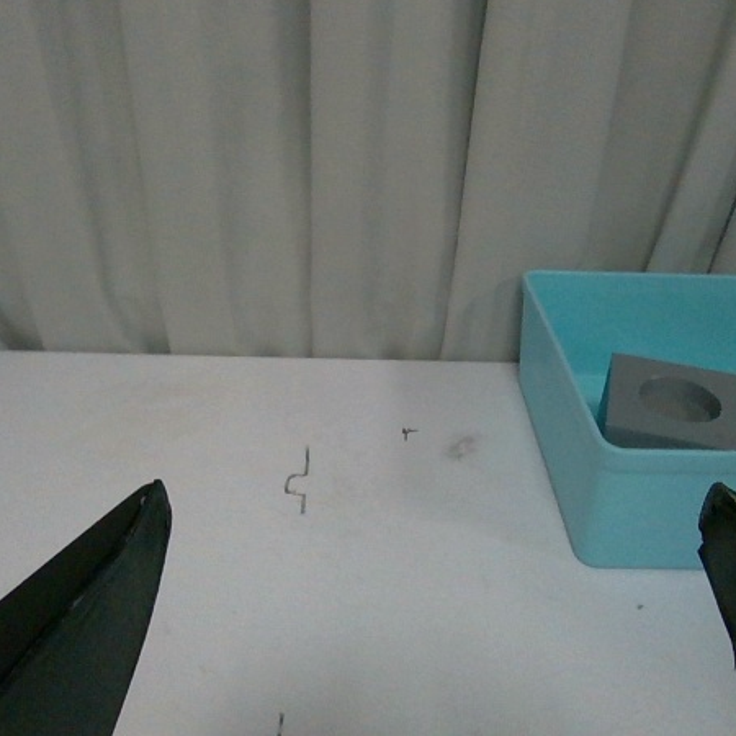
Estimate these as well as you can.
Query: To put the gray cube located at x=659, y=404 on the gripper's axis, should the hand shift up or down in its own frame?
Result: down
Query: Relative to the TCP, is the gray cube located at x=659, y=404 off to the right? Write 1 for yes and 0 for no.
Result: 1
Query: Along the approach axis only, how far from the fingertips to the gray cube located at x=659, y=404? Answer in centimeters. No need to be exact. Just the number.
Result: 28
